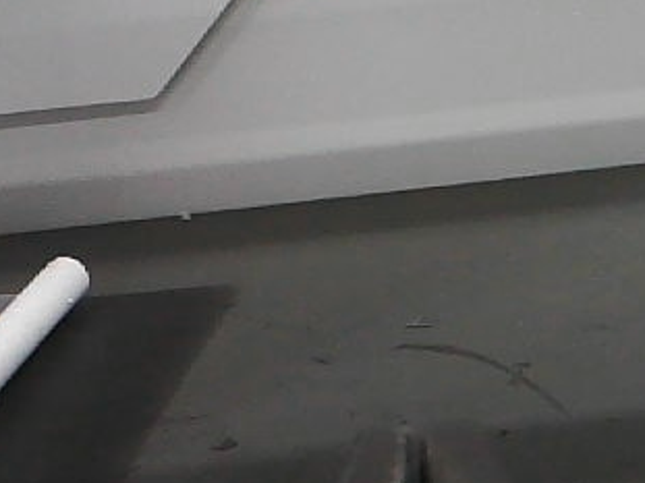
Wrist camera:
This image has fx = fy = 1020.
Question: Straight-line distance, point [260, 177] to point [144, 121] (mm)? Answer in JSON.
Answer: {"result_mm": 127}

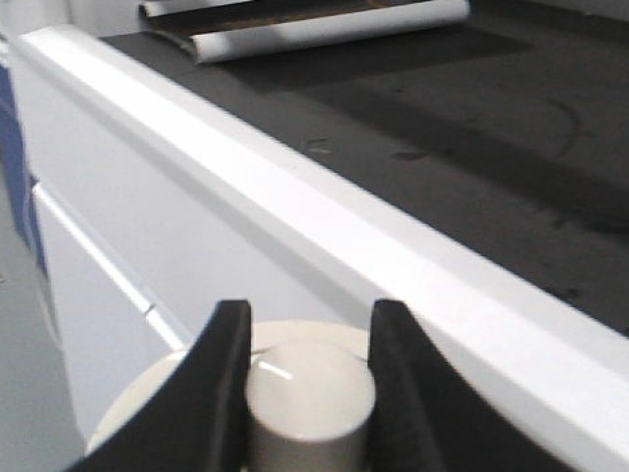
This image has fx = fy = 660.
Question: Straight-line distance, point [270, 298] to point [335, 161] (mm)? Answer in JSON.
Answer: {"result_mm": 125}

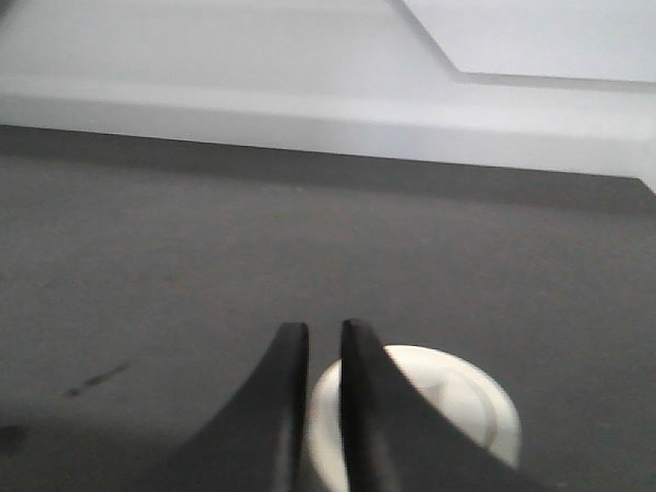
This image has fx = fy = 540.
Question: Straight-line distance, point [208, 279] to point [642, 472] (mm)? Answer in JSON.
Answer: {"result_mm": 329}

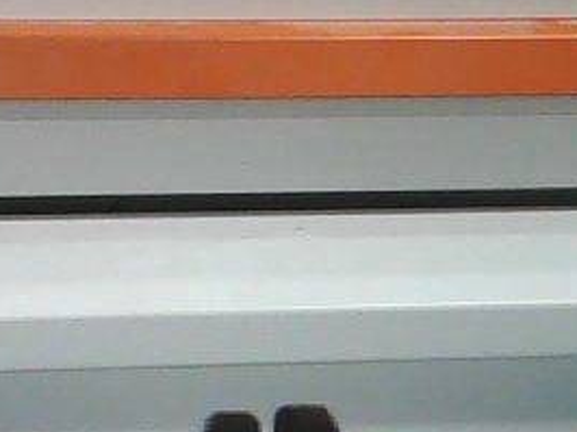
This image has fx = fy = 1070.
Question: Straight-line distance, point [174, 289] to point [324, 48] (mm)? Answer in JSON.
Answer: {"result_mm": 91}

